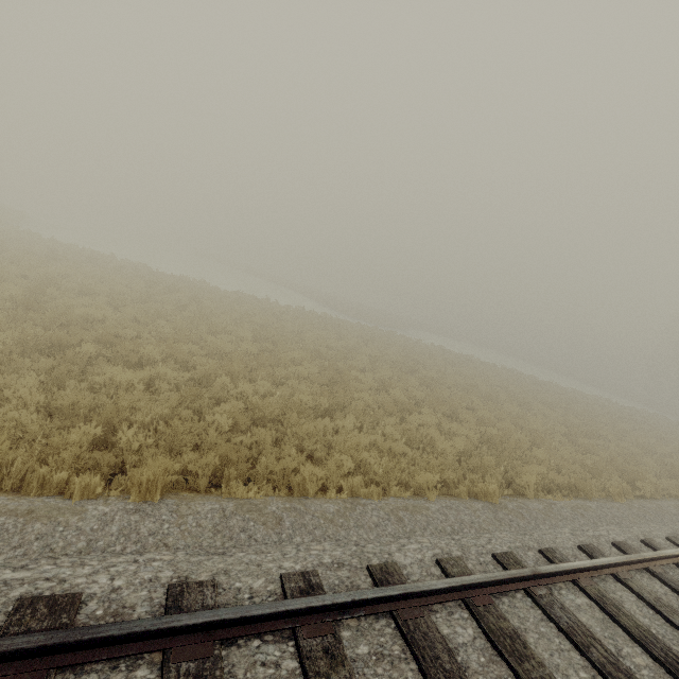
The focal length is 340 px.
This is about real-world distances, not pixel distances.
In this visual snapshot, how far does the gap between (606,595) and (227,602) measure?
17.2ft

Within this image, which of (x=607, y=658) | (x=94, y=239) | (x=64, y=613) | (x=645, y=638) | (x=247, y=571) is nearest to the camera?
(x=64, y=613)

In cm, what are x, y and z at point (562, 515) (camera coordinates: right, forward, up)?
(475, 723, -374)

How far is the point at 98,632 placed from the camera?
2.45 metres

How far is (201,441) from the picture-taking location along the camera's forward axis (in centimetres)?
650

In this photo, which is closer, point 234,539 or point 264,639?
point 264,639

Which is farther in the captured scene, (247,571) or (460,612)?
(460,612)

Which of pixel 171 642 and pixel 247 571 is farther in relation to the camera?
pixel 247 571

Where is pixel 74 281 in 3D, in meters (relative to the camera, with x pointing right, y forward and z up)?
(-11.31, 14.50, 2.47)

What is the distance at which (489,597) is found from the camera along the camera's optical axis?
4.11m

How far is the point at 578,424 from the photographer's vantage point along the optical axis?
17250 mm

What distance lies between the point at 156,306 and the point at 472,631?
50.8 ft

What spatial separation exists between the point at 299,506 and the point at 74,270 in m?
17.6

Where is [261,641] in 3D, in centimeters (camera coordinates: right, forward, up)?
(-68, 295, -262)

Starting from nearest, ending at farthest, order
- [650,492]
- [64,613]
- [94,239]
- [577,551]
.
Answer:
[64,613]
[577,551]
[650,492]
[94,239]

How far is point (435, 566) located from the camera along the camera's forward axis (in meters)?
4.44

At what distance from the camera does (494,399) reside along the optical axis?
17.4 metres

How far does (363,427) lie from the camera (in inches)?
377

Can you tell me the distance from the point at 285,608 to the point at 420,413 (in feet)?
32.1

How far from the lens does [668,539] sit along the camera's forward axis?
285 inches
